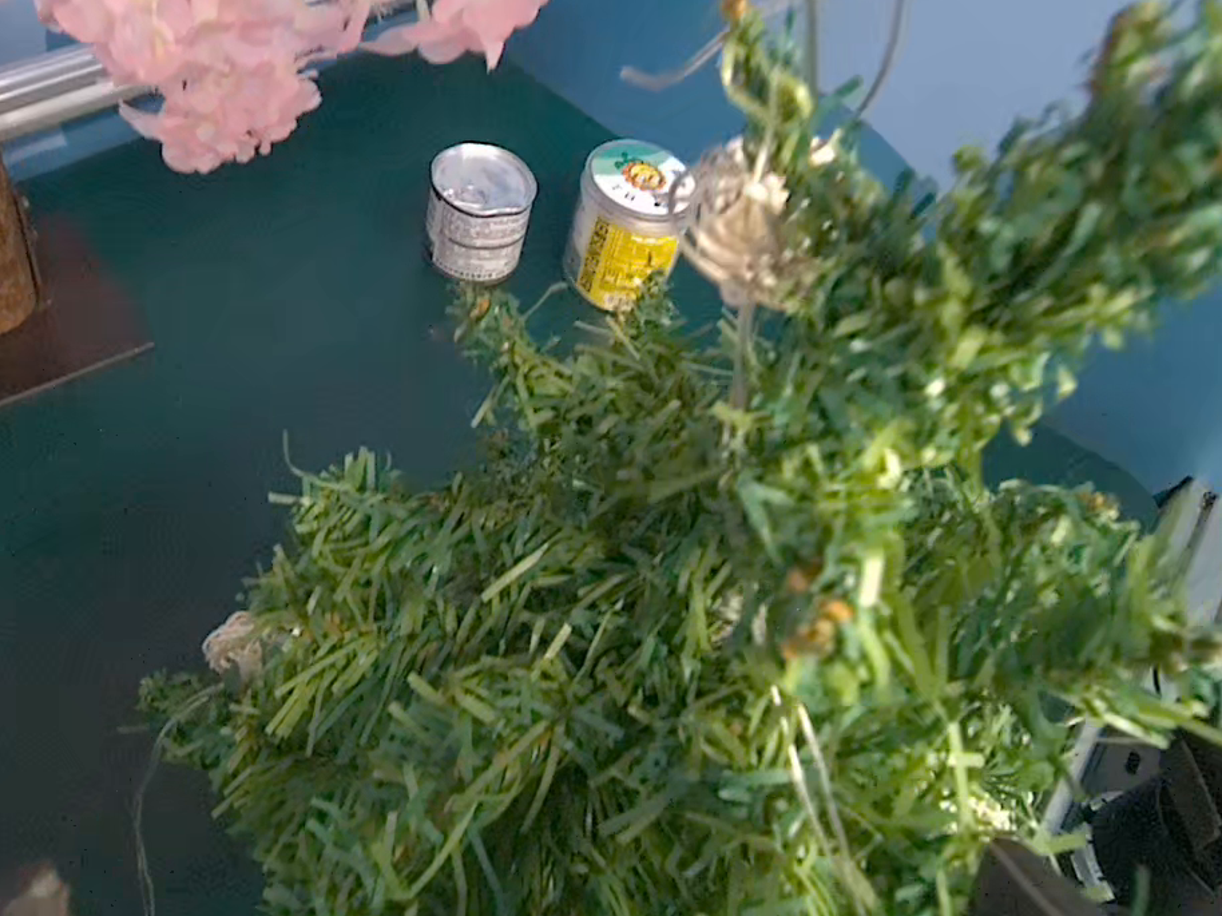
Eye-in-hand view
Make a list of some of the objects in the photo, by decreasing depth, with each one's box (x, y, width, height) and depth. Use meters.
yellow tin can: [564, 139, 122, 173], 0.620 m
silver tin can: [425, 143, 111, 140], 0.609 m

